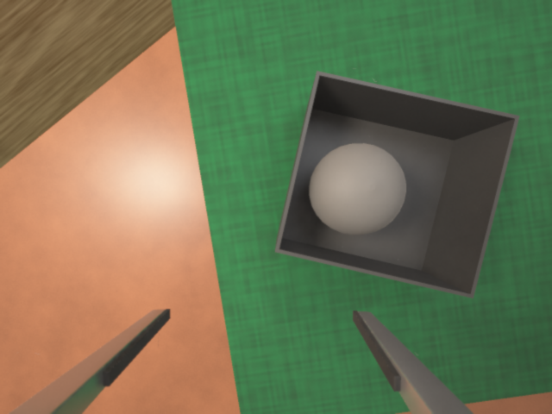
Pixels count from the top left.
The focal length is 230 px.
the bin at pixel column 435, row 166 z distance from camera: 202 mm
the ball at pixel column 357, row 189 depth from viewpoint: 138 mm
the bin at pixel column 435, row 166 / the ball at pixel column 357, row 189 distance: 114 mm
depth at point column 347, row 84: 153 mm
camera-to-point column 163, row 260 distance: 213 mm
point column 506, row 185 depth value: 204 mm
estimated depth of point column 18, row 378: 218 mm
